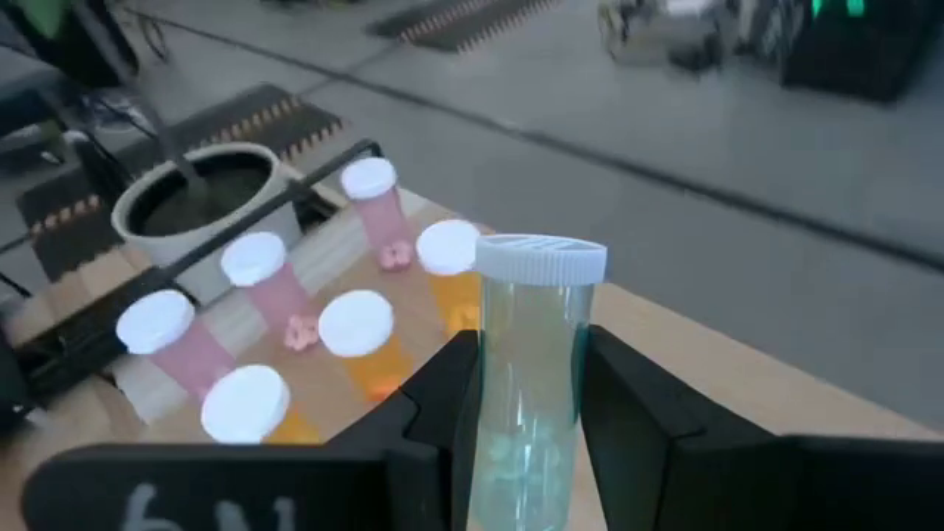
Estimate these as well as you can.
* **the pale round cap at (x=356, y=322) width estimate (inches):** 1.1
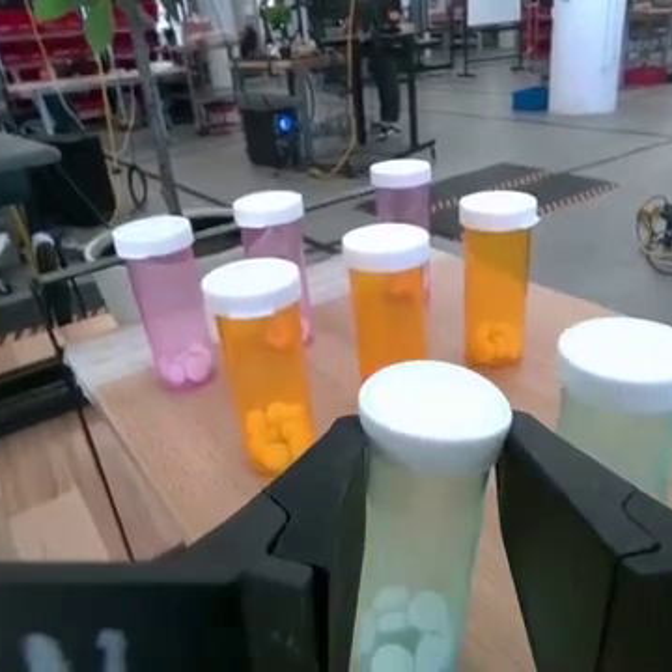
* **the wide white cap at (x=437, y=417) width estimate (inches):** 1.0
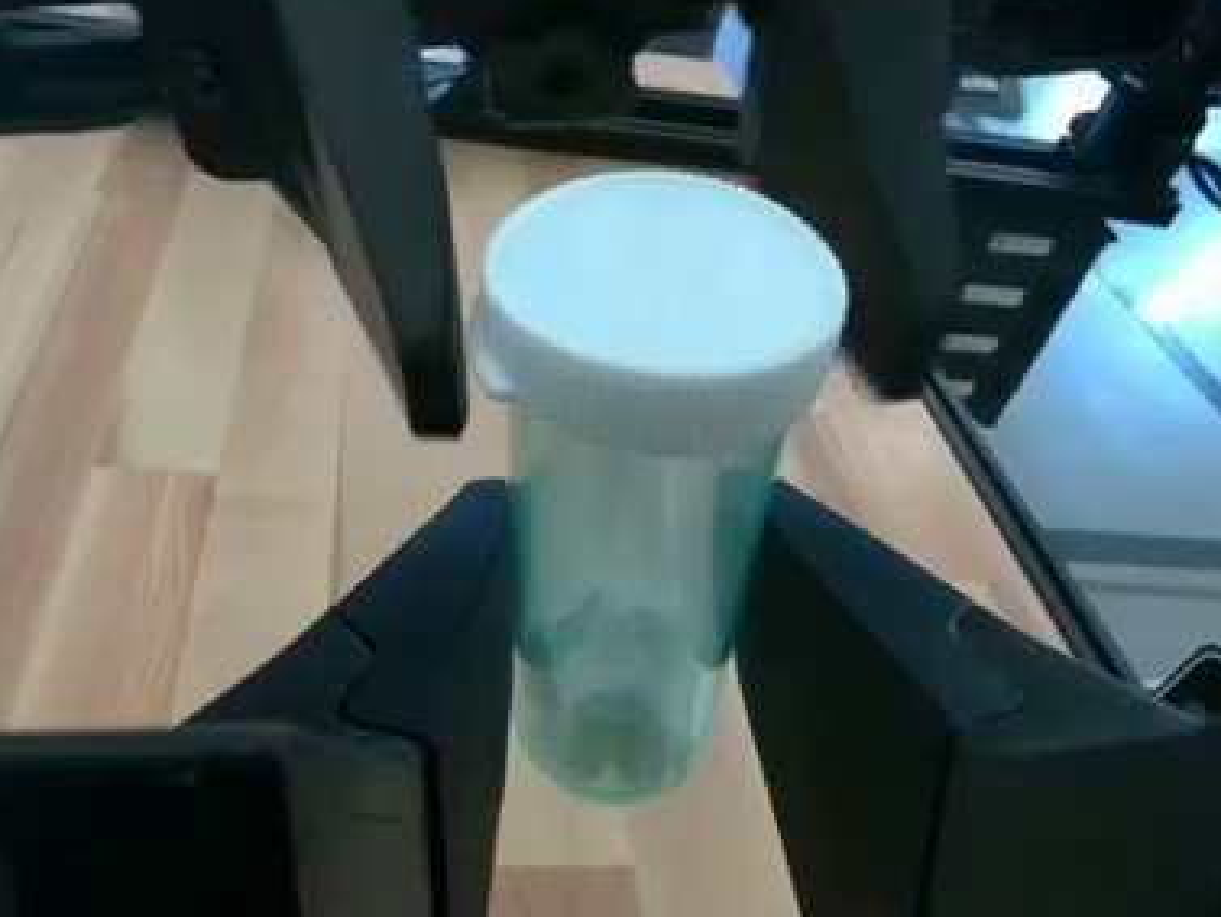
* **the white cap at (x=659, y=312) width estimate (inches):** 0.9
